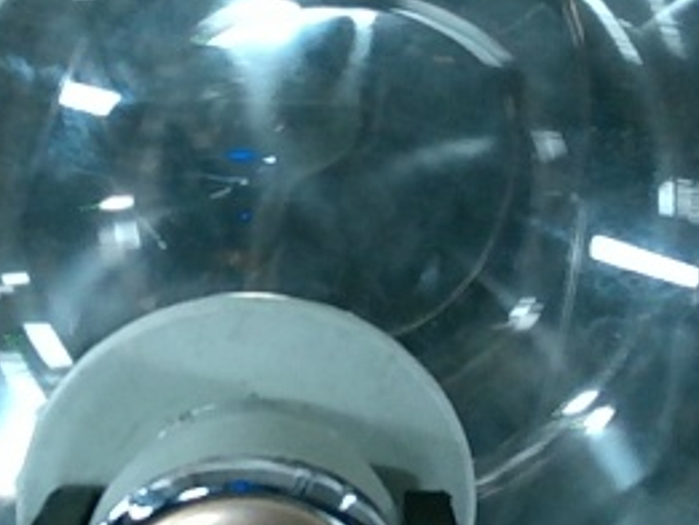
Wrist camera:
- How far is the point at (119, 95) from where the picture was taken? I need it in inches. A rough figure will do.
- Approx. 9 inches
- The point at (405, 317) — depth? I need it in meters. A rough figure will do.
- Approx. 0.25 meters
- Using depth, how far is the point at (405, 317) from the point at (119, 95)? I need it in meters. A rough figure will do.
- Approx. 0.09 meters
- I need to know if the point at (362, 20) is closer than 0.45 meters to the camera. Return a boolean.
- True
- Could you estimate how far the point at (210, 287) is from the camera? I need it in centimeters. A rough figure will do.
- Approx. 23 centimeters
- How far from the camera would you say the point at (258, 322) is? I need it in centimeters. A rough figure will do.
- Approx. 17 centimeters
